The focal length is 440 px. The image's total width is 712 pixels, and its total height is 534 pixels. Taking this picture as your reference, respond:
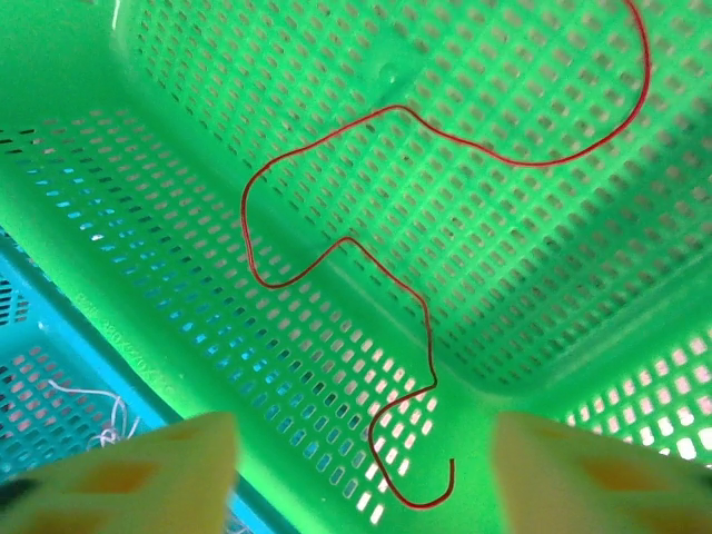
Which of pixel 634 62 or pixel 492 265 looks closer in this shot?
pixel 634 62

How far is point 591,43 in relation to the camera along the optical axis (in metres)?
0.15

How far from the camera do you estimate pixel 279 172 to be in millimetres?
228

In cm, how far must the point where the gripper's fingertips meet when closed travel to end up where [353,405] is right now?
11.0

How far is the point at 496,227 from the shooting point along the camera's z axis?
0.19 meters

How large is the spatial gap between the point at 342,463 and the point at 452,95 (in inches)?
6.25

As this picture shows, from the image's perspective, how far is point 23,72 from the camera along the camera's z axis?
215 millimetres

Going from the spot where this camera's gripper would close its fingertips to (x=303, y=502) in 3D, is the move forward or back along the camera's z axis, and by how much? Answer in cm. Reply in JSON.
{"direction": "forward", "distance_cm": 7.0}

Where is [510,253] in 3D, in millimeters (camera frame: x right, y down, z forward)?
(67, -8, 192)

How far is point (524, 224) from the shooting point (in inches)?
7.28

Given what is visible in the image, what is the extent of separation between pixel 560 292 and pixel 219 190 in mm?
178

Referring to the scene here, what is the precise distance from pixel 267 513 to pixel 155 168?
0.18 m

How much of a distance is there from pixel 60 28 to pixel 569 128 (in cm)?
25.1

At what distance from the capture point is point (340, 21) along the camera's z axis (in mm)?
188

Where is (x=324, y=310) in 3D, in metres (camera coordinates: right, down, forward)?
(-0.017, 0.020, 0.224)

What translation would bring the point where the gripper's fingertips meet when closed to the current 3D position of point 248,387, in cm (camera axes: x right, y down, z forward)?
(-4.7, 1.4, 8.8)

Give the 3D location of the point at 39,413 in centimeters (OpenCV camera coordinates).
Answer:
(-25.6, 11.4, 34.7)

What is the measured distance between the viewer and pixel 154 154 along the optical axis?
235mm

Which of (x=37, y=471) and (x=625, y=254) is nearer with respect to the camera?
(x=37, y=471)

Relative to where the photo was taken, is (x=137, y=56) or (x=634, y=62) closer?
(x=634, y=62)

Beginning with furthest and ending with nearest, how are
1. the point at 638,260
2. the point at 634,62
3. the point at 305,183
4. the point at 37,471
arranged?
1. the point at 305,183
2. the point at 638,260
3. the point at 634,62
4. the point at 37,471

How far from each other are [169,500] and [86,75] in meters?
0.26

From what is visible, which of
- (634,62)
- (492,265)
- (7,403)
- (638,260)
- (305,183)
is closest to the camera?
(634,62)

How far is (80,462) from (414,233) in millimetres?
164

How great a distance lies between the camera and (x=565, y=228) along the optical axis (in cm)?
17.8

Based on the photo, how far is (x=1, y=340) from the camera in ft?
1.17

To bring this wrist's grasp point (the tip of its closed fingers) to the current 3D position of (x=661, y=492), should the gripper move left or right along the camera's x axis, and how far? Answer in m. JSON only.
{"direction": "right", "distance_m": 0.041}
